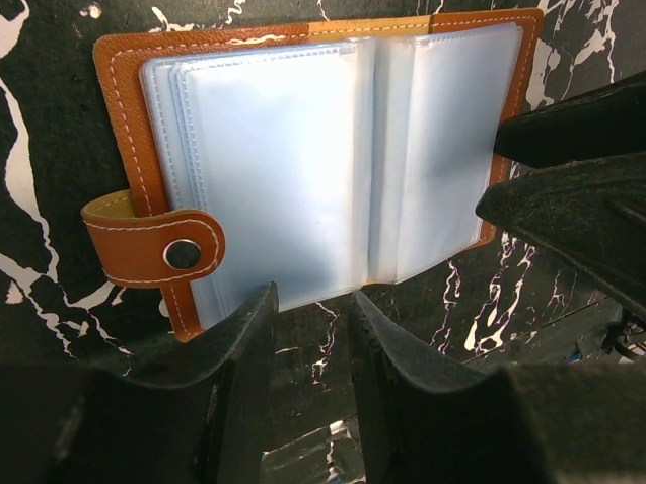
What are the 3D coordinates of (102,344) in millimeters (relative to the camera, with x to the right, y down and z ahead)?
(-77, 36, 137)

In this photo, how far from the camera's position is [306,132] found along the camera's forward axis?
12.4 centimetres

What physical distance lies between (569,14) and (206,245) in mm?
172

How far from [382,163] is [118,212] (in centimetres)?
8.7

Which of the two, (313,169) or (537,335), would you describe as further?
(537,335)

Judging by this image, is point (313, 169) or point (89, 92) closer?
point (89, 92)

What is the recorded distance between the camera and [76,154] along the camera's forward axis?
10.6cm

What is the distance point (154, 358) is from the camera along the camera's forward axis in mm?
149

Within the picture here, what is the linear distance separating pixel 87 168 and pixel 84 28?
0.035 m

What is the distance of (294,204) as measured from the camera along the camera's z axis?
0.134 meters

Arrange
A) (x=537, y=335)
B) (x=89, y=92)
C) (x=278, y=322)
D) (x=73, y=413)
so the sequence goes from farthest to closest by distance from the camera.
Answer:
(x=537, y=335) > (x=278, y=322) > (x=89, y=92) > (x=73, y=413)

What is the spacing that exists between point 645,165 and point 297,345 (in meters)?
0.141

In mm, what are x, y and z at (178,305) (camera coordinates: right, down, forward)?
(-50, 22, 137)

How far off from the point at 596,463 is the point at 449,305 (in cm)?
20.3

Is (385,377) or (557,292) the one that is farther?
(557,292)

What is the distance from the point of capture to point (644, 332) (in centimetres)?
37.9

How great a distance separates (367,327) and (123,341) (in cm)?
9.3

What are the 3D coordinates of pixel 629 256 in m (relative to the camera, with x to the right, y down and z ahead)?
(0.091, 0.004, 0.118)

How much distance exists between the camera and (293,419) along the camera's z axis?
209mm

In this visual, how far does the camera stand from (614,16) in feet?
0.576

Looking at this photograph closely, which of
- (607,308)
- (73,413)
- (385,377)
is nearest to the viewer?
(73,413)

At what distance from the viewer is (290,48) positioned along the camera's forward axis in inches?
4.40

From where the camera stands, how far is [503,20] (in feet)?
0.471
